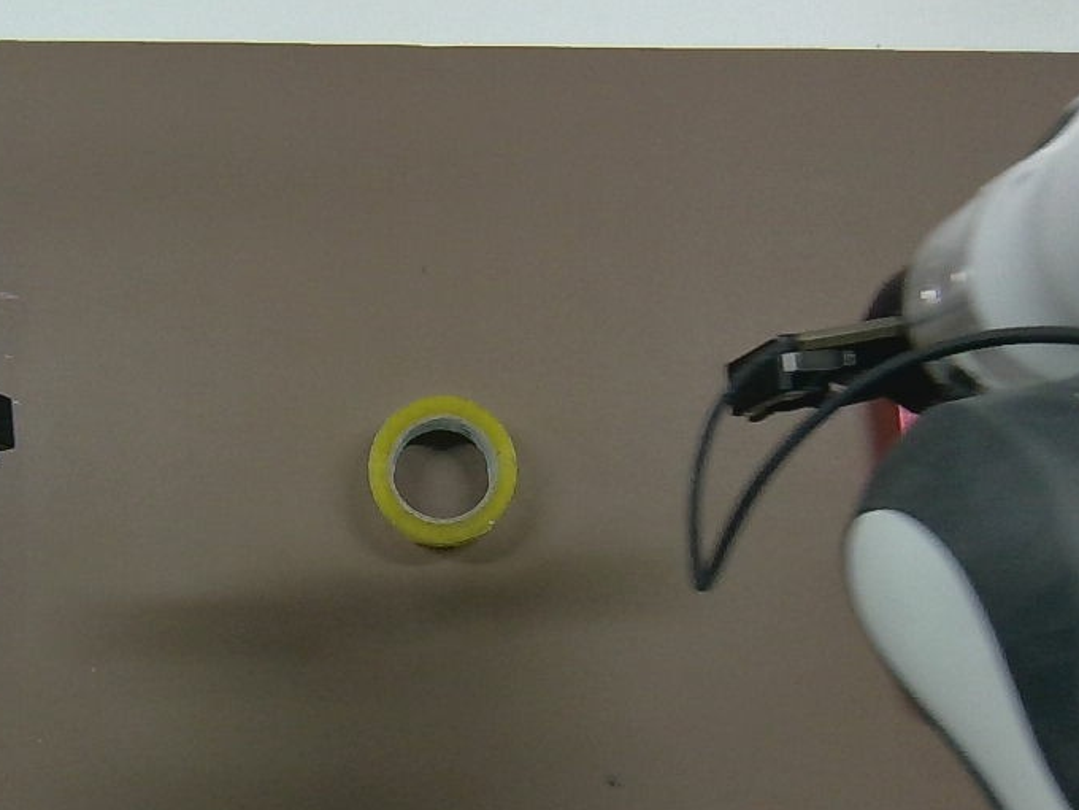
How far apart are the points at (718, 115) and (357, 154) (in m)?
0.30
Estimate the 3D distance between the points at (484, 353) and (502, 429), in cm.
7.8
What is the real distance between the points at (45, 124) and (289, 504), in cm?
37.2
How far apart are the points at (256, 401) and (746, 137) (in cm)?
45.3
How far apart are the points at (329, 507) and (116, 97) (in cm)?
38.0
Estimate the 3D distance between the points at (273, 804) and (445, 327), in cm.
39.8
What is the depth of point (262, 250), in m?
0.88
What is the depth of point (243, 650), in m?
0.85
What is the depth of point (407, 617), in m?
0.84
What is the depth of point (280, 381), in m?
0.87
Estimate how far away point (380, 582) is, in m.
0.85
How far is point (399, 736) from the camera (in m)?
0.84
